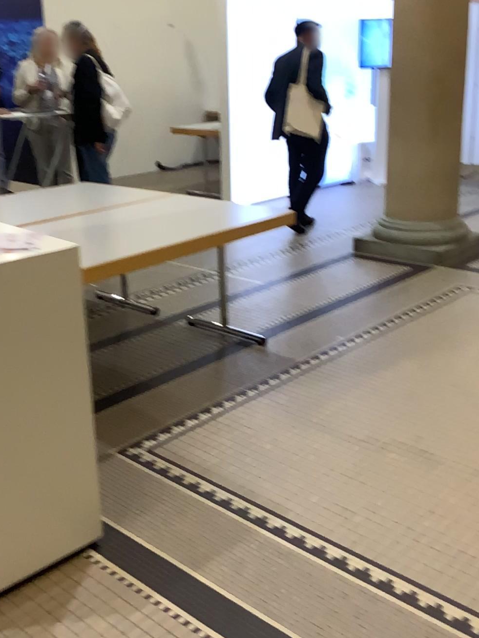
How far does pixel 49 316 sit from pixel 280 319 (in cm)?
243

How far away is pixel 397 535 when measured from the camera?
8.34 feet

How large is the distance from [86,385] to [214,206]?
1715mm

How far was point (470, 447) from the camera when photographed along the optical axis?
3.07 m

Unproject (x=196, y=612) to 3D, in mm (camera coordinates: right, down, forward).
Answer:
(-122, 823, 2228)

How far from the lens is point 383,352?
158 inches

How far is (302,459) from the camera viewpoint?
9.88 ft

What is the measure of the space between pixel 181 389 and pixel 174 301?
126 cm

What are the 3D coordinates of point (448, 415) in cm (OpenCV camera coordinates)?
(88, 40, 334)

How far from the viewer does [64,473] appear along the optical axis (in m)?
2.37

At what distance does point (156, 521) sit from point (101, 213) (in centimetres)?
161

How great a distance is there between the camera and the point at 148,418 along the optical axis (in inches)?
134

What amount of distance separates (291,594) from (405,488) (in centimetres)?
70

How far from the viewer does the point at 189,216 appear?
3.66 meters

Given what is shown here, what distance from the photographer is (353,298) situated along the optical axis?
15.9 ft

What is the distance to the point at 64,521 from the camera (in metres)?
2.41

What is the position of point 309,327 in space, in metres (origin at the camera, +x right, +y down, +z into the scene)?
(0.39, 0.04, 4.39)
